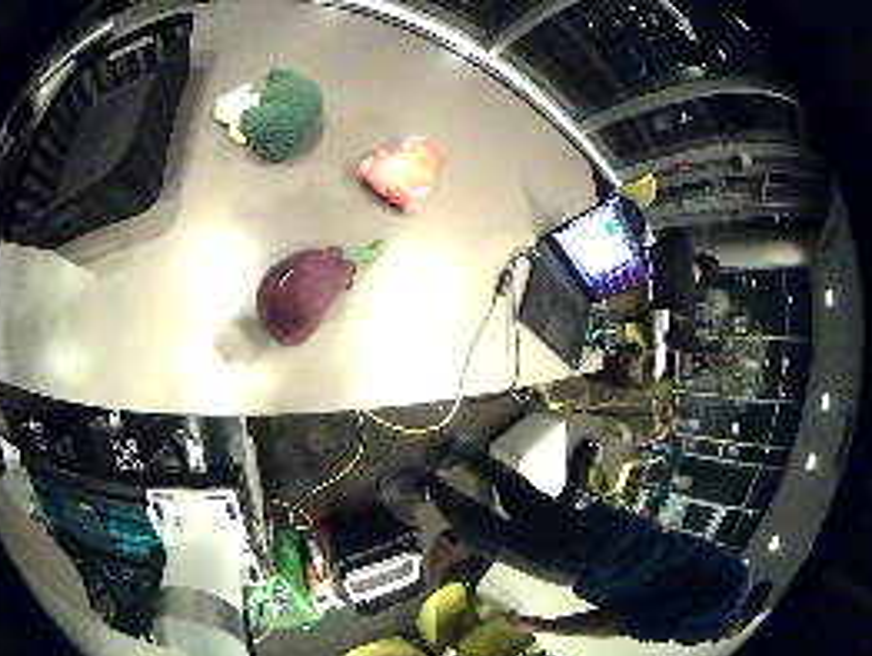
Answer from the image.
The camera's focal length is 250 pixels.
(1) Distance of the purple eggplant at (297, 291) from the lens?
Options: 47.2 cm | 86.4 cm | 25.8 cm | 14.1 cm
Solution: 25.8 cm
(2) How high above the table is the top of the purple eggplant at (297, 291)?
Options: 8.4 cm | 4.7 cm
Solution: 8.4 cm
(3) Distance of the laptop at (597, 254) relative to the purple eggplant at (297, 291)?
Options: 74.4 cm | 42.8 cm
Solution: 74.4 cm
